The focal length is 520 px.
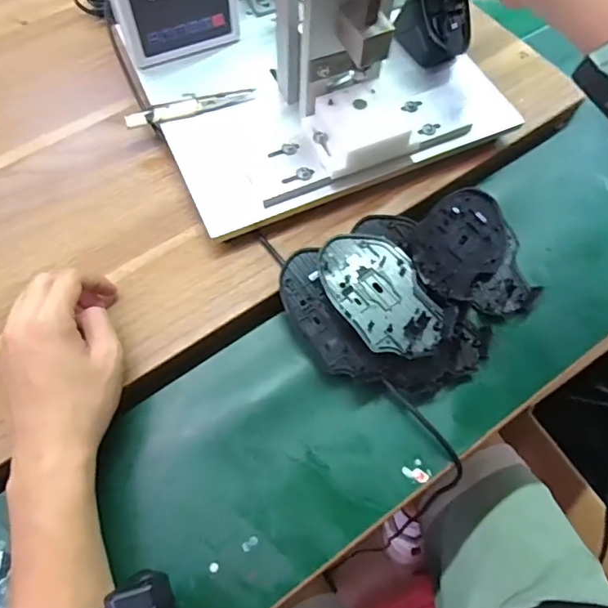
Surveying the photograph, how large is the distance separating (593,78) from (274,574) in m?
0.373

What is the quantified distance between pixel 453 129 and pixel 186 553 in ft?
1.328

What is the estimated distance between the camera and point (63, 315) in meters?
0.339

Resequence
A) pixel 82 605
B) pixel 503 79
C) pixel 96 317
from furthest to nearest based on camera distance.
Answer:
pixel 503 79, pixel 96 317, pixel 82 605

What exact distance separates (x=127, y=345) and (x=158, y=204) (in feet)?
0.440

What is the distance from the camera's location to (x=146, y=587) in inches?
11.61

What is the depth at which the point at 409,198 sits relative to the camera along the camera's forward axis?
1.482 feet

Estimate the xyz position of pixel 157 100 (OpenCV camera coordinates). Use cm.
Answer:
(-13.7, -19.1, 47.4)

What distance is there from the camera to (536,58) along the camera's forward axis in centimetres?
54.1

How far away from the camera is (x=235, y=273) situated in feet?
1.417

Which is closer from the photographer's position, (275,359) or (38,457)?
(38,457)

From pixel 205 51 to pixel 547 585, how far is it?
1.972ft

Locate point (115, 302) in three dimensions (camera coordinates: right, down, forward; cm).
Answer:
(-15.1, -0.1, 41.1)

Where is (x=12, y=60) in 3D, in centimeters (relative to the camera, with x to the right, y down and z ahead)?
(-31.2, -26.1, 53.8)

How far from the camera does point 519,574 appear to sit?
1.637 ft

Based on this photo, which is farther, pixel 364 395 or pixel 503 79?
pixel 503 79

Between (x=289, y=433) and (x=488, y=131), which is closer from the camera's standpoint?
(x=289, y=433)

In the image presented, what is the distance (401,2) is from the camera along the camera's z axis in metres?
0.494

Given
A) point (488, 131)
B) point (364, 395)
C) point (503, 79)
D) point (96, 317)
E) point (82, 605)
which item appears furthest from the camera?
point (503, 79)

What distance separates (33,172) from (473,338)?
0.419 meters

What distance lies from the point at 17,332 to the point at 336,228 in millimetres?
253

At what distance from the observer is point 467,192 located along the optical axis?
0.469 m

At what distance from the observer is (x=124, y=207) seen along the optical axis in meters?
0.451
